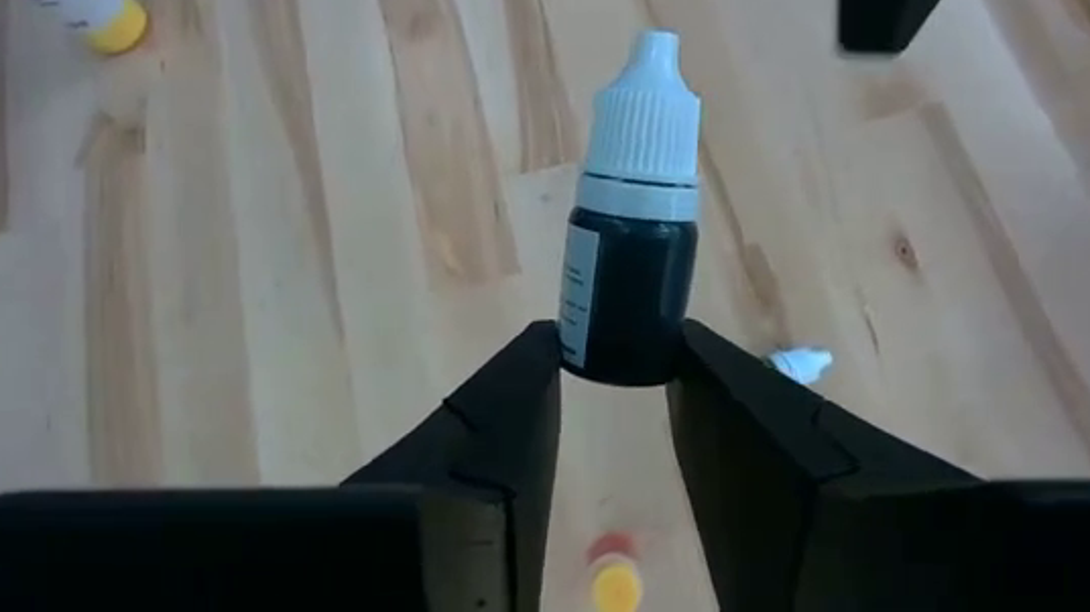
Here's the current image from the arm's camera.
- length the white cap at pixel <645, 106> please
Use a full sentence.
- The object referred to as the white cap at pixel <645, 106> is roughly 0.8 inches long.
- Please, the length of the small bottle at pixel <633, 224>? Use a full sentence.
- Taking its longest dimension, the small bottle at pixel <633, 224> measures about 1.9 inches.
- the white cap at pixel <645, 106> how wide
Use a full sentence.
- The white cap at pixel <645, 106> measures 0.6 inches across.
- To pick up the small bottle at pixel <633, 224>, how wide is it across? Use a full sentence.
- The true width of the small bottle at pixel <633, 224> is 0.7 inches.
